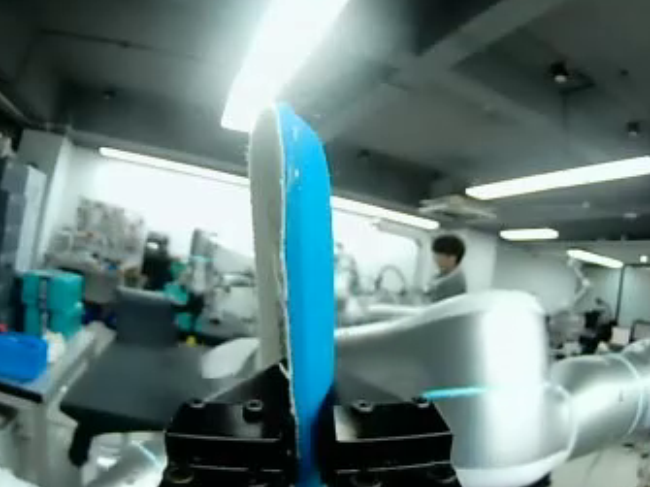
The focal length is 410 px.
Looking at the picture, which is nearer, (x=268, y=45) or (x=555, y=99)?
(x=268, y=45)

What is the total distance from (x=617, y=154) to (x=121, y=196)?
586.8 cm

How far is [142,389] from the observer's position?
4.585 feet

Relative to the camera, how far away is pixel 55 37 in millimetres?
3189

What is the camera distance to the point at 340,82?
345.9cm

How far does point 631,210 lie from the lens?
4.749m

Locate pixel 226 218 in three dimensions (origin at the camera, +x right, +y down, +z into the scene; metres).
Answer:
(-1.277, -0.320, 5.202)

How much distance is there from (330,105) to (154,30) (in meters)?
1.779

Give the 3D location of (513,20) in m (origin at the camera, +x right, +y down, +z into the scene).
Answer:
(1.029, -1.173, 1.798)

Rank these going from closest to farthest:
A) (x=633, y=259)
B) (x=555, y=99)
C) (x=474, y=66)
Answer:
(x=474, y=66) < (x=555, y=99) < (x=633, y=259)

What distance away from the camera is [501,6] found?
172.3 cm

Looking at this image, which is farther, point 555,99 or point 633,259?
point 633,259

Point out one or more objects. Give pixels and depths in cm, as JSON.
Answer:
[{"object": "insole", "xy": [299, 305], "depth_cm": 9.4}]

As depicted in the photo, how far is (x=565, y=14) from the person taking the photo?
1.994 metres

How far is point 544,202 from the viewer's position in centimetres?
519.7

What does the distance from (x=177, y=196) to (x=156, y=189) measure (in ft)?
1.024

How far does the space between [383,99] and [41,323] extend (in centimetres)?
284.0

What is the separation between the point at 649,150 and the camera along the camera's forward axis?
3224 mm
